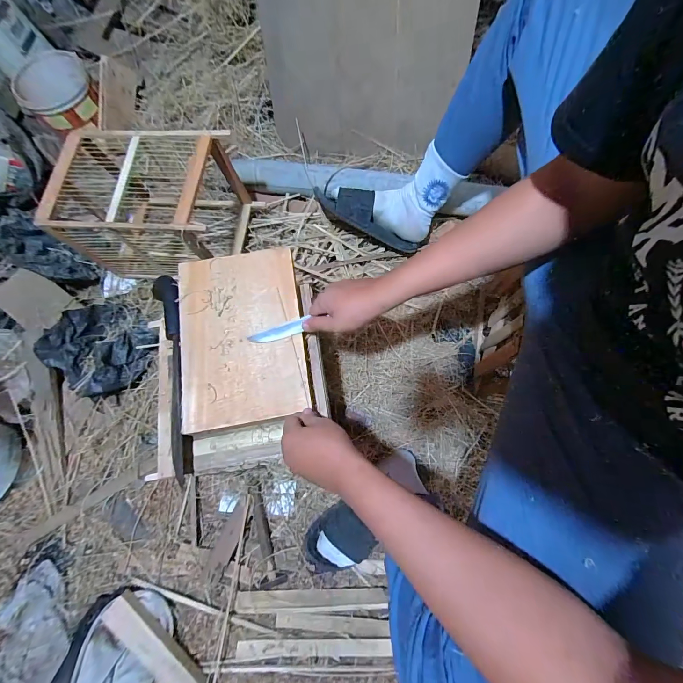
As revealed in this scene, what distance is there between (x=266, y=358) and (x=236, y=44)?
99.5 cm

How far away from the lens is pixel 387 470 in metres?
0.643

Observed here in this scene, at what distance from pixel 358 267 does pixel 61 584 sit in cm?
90.8

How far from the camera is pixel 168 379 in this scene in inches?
21.87

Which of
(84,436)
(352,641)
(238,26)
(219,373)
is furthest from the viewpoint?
(238,26)

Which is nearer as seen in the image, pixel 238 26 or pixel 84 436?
pixel 84 436

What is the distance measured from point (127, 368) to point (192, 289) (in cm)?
36.5

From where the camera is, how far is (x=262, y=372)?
0.512 m

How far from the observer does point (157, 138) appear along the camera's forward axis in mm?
663

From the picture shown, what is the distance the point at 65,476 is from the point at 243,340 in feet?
1.906

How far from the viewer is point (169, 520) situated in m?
0.698

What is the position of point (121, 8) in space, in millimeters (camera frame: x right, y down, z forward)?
(-645, -975, 974)

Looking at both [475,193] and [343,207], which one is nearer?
[343,207]

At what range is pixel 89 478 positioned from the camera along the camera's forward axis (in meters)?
0.728

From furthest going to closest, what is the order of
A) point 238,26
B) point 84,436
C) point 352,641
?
point 238,26, point 84,436, point 352,641

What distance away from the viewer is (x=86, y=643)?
0.599 meters

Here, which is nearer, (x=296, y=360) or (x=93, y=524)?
(x=296, y=360)

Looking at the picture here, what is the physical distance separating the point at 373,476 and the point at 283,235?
66.1 cm

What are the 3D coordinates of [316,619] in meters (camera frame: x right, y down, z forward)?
(-0.049, 0.557, 0.666)

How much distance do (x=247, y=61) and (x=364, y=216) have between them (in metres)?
0.647

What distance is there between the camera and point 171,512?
2.305ft

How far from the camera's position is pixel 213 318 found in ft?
1.754

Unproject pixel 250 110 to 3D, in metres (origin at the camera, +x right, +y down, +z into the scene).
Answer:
(-0.242, -0.617, 0.889)
